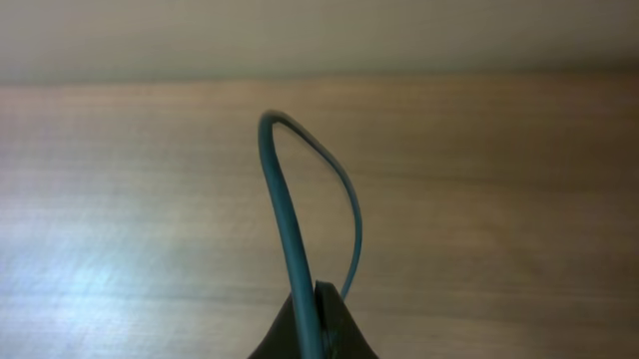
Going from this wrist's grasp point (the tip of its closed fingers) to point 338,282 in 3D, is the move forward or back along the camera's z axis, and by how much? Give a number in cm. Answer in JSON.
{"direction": "forward", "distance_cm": 17.8}

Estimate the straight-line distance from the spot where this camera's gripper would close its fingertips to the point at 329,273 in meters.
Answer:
0.188

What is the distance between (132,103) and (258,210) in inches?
7.83

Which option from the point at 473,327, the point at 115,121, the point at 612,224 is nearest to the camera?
the point at 473,327

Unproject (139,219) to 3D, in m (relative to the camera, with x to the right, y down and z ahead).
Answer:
(-0.166, 0.039, 0.303)

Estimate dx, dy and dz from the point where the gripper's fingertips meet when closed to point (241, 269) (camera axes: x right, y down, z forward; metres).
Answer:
(-0.065, 0.044, 0.186)

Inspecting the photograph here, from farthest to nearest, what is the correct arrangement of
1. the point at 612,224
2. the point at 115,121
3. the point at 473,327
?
the point at 115,121 → the point at 612,224 → the point at 473,327

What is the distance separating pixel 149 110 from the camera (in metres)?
0.355

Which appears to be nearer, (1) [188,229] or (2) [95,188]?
(1) [188,229]

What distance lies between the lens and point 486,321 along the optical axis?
10.10 inches

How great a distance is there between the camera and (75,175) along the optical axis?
325 mm

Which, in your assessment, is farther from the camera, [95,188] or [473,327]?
[95,188]

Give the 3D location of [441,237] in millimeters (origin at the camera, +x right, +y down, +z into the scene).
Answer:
(111, 52, 285)

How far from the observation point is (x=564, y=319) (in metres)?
0.255

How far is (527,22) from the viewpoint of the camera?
311 mm

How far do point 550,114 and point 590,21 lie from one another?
90mm

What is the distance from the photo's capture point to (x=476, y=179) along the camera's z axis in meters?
0.306

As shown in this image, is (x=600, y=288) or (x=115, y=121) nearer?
(x=600, y=288)

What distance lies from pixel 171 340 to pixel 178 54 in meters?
0.283

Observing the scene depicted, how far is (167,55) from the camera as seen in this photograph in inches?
13.85

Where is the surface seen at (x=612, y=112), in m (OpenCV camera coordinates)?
(0.307, -0.069, 0.332)

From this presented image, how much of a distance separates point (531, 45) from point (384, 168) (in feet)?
0.676

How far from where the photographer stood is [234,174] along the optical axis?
1.046ft

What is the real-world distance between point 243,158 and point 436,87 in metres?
0.222

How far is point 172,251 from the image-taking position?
289 mm

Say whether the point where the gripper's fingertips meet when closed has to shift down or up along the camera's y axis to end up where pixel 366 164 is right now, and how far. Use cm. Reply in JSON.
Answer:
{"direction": "up", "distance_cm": 4.9}

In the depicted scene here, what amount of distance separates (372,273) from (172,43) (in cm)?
30.5
